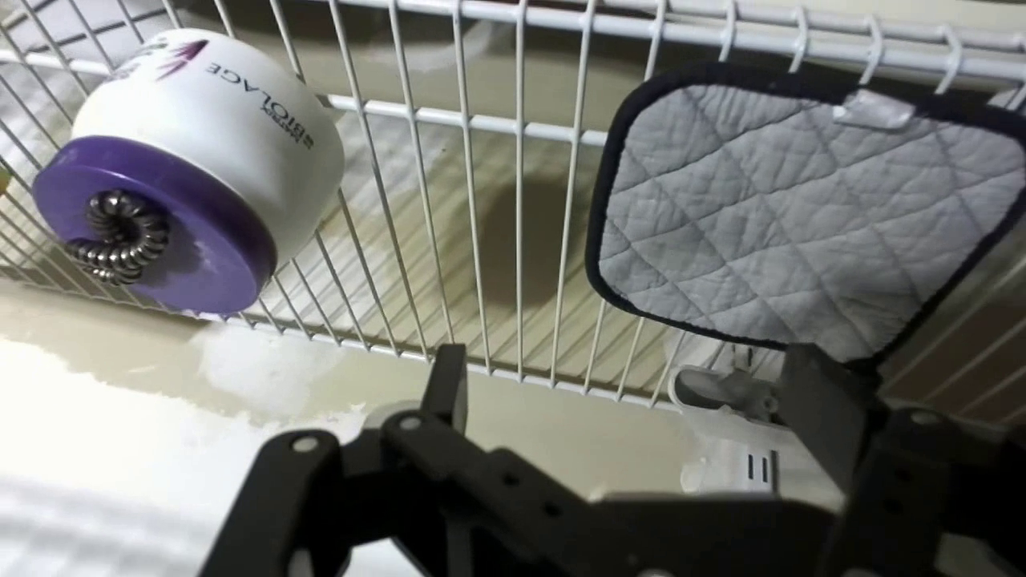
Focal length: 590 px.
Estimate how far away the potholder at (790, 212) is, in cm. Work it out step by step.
Physical span ≈ 16.5 cm
Edge pixels: (597, 180), (992, 247)
Apparent span = √((992 − 597)² + (247 − 180)²) = 401 px
Distance from the camera = focal length × physical span ÷ apparent span = 590 × 16.5 ÷ 401 = 24.3 cm
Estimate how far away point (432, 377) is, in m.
0.136
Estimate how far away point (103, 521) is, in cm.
43.5
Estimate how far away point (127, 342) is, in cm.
49.9
